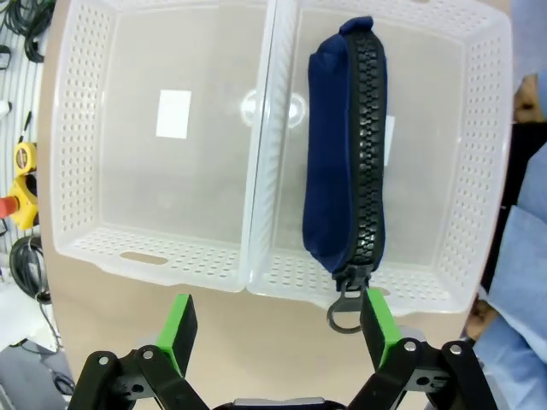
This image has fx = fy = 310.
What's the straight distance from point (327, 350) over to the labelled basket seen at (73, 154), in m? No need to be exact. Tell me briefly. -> About 0.37 meters apart.
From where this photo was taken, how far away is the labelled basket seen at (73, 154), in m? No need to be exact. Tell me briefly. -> Looks like 0.28 meters.
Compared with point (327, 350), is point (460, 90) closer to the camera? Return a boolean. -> True
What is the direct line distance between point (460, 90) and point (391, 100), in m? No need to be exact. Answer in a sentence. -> I'd say 0.08 meters.
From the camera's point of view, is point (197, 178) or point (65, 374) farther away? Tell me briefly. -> Point (65, 374).
